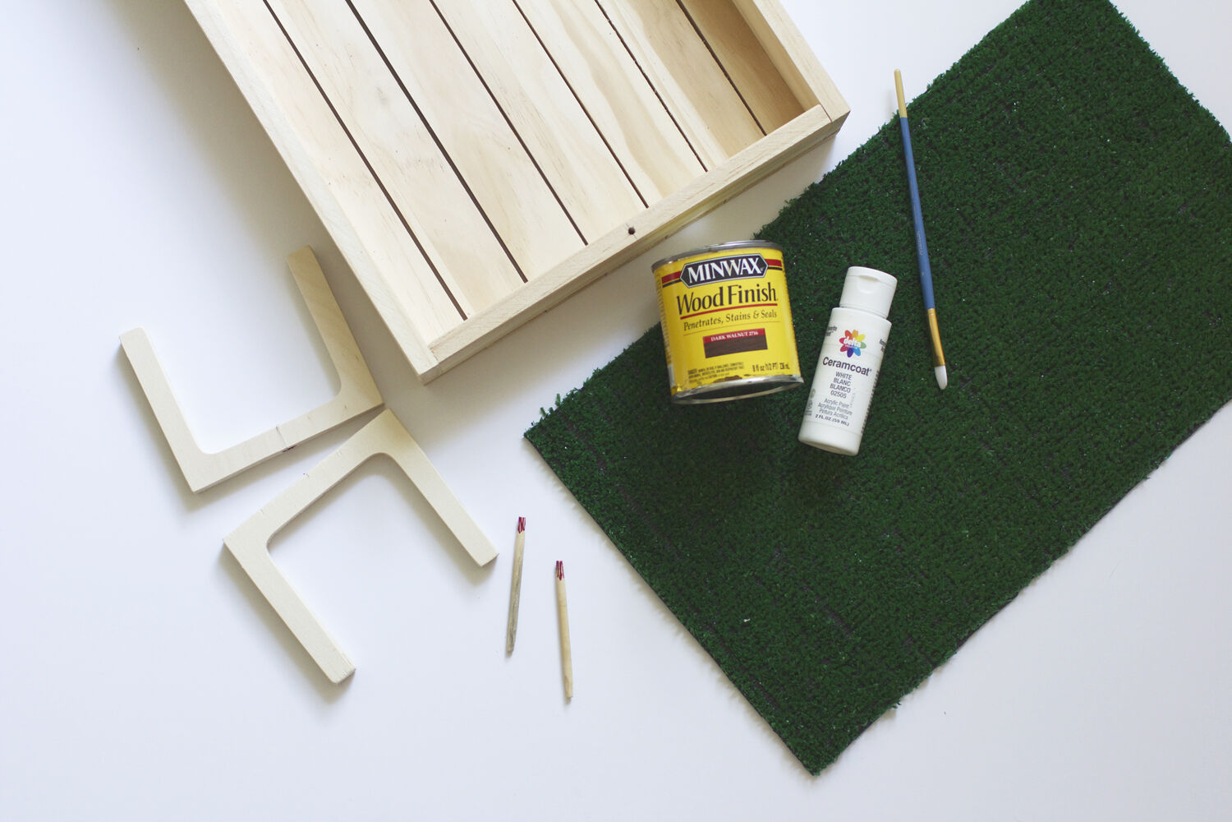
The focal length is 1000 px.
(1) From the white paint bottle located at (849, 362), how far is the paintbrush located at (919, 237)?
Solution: They're about 8.8 centimeters apart.
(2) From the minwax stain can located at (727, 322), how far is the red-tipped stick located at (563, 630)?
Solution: They're about 20.1 centimeters apart.
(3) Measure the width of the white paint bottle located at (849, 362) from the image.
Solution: Roughly 3.3 centimeters.
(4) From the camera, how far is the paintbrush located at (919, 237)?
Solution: About 56.8 centimeters from the camera.
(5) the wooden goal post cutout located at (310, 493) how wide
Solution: roughly 12.1 centimeters
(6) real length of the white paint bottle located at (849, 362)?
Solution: I'd guess 10.2 centimeters.
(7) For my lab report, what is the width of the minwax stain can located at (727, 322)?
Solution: Maybe 7.9 centimeters.
